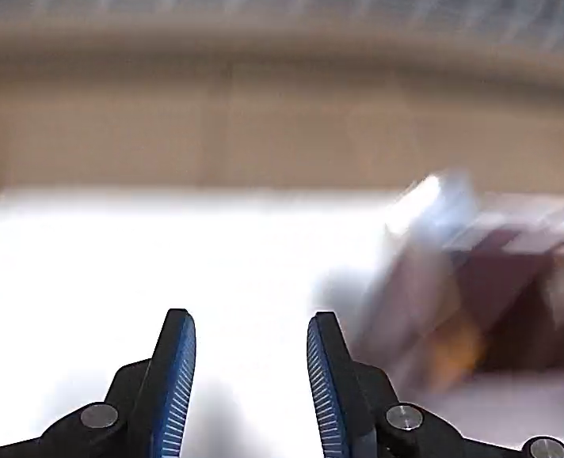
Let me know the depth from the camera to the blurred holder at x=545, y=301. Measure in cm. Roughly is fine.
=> That's 24cm.
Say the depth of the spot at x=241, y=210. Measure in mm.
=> 350mm, roughly.
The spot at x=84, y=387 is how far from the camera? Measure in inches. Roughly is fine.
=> About 10in.
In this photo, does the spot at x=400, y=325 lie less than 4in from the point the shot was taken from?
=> no
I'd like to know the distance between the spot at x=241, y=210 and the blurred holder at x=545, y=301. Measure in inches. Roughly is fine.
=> It comes to 8in.
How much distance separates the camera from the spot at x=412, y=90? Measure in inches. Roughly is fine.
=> 12in.
